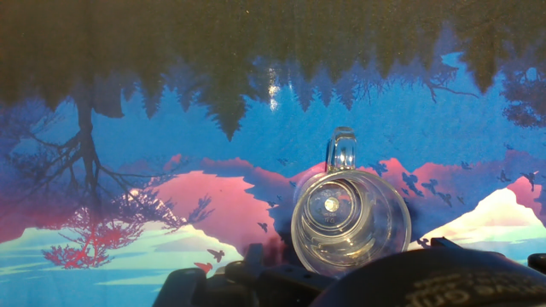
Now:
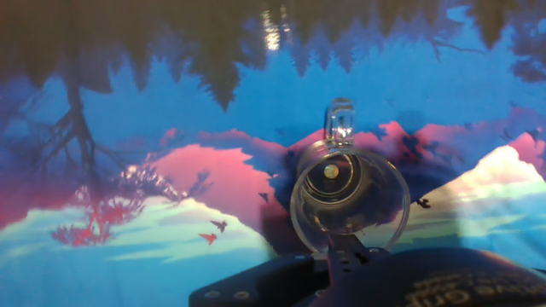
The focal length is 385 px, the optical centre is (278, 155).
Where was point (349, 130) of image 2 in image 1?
[351, 158]
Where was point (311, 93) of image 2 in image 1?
[314, 126]
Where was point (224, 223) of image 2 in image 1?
[221, 253]
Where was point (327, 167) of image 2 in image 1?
[328, 200]
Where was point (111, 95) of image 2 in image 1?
[121, 119]
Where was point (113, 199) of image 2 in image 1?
[112, 222]
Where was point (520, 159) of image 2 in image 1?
[519, 202]
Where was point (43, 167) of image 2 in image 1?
[46, 186]
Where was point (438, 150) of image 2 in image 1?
[438, 189]
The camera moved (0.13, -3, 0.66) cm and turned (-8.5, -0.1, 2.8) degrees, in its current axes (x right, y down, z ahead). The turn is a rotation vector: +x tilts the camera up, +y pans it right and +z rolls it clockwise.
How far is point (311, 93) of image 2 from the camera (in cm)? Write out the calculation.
In image 1: (314, 126)
Lens distortion: small
With the camera's turn undone = (314, 126) rotated by (8.5, 0.1, -2.8) degrees = (313, 66)
Disparity in y = 66 − 93 = -27 px
Pixels from centre = 66 − 155 = -89 px
Depth = (focal length × move down − pixels from centre × move ahead) ÷ disparity = (385 × (-3) − (-89) × 0.66) ÷ (-27) = (-1155 − (-58.74)) ÷ (-27) = -1096.26 ÷ (-27) = 40.6 cm
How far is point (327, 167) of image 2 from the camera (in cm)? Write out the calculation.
In image 1: (328, 200)
Lens distortion: small
With the camera's turn undone = (328, 200) rotated by (8.5, 0.1, -2.8) degrees = (329, 140)
Disparity in y = 140 − 167 = -27 px
Pixels from centre = 140 − 155 = -15 px
Depth = (focal length × move down − pixels from centre × move ahead) ÷ disparity = (385 × (-3) − (-15) × 0.66) ÷ (-27) = (-1155 − (-9.9)) ÷ (-27) = -1145.1 ÷ (-27) = 42.4 cm
